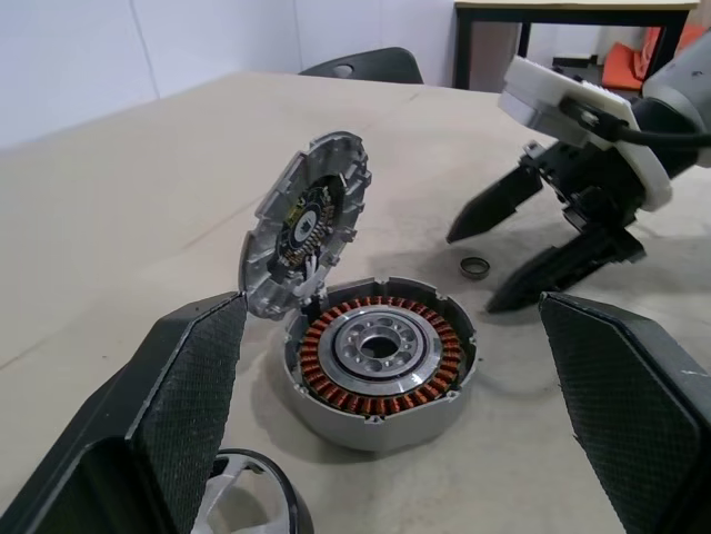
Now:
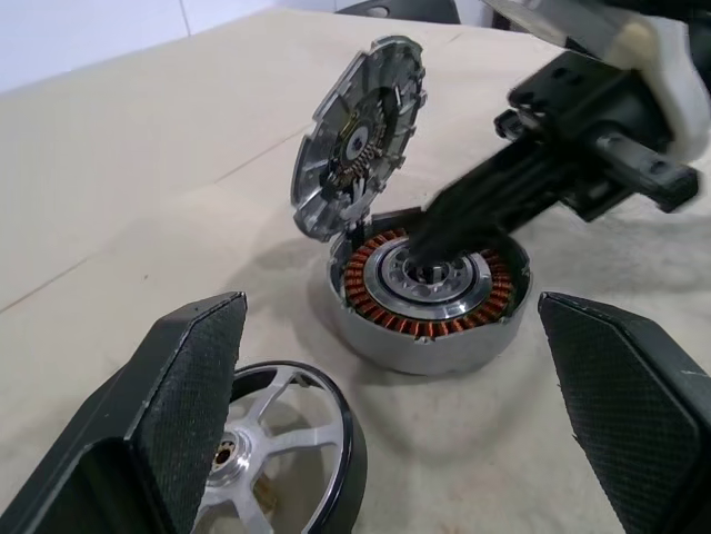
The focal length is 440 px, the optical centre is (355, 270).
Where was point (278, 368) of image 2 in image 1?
[229, 457]
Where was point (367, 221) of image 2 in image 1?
[322, 295]
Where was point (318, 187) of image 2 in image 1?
[267, 273]
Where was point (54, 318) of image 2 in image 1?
[4, 407]
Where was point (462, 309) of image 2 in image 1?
[415, 382]
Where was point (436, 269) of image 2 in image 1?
[388, 342]
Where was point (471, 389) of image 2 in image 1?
[424, 465]
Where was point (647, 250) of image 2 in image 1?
hidden
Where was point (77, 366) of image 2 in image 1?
[24, 460]
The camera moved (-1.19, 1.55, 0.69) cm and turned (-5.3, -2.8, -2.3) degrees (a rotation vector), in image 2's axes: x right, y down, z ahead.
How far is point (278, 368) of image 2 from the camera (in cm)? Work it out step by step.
Same point in image 1: (229, 457)
Lens distortion: small
Without the rotation = (229, 457) rotated by (5.3, 2.8, 2.3) degrees = (249, 404)
Parallax in y = 404 - 368 = 36 px
Pixels from centre = 404 - 270 = 134 px
Depth = (focal length × move down - pixels from centre × move ahead) / parallax = (440 × 1.55 - 134 × 0.69) / 36 = (682 - 92.46) / 36 = 589.54 / 36 = 16.4 cm
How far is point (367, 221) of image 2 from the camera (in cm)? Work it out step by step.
Same point in image 1: (322, 295)
Lens distortion: small
Without the rotation = (322, 295) rotated by (5.3, 2.8, 2.3) degrees = (343, 253)
Parallax in y = 253 - 221 = 32 px
Pixels from centre = 253 - 270 = -17 px
Depth = (focal length × move down - pixels from centre × move ahead) / parallax = (440 × 1.55 - (-17) × 0.69) / 32 = (682 - (-11.73)) / 32 = 693.73 / 32 = 21.7 cm
